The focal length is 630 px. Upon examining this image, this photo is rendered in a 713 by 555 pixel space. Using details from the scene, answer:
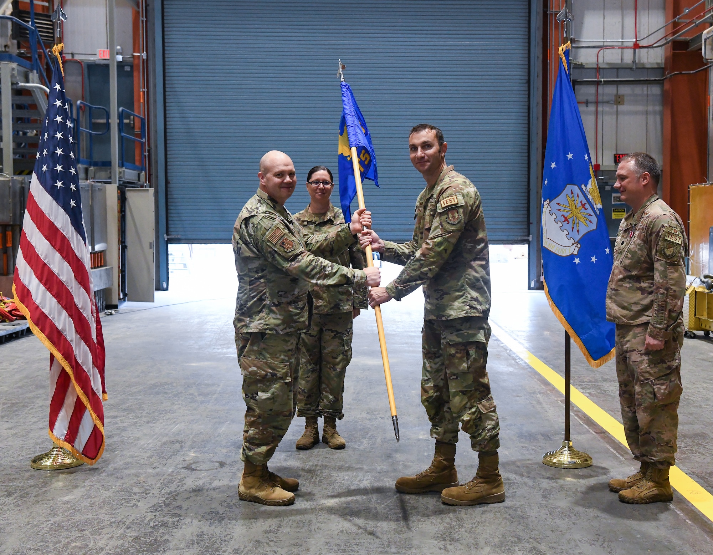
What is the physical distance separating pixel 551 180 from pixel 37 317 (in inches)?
135

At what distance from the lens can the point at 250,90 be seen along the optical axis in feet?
44.1

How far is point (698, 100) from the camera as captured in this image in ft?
42.1

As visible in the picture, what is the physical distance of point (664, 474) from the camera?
3391 mm

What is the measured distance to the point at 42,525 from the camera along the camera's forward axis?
3125 millimetres

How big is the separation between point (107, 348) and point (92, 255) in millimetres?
3310

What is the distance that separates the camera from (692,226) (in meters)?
10.2

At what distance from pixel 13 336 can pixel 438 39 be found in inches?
396

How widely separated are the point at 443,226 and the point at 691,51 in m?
12.2

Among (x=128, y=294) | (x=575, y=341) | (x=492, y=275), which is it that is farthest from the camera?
(x=492, y=275)

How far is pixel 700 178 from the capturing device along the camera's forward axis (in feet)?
42.1

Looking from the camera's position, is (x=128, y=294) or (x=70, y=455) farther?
(x=128, y=294)

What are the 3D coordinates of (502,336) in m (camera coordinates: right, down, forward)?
(1.99, 0.81, 8.55)

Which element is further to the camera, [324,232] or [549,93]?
[549,93]

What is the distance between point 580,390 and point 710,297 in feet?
11.3

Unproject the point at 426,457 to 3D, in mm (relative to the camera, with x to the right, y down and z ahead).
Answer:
(455, 1173, 4094)

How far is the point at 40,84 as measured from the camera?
10367mm

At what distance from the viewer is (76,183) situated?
4.19m

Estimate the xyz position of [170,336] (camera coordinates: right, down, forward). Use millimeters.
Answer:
(-2543, 807, 8570)

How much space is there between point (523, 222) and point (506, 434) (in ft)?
32.2

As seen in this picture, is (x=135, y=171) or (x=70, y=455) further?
(x=135, y=171)

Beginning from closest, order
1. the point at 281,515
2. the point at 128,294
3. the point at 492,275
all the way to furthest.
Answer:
1. the point at 281,515
2. the point at 128,294
3. the point at 492,275

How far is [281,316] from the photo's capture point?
3.41 m
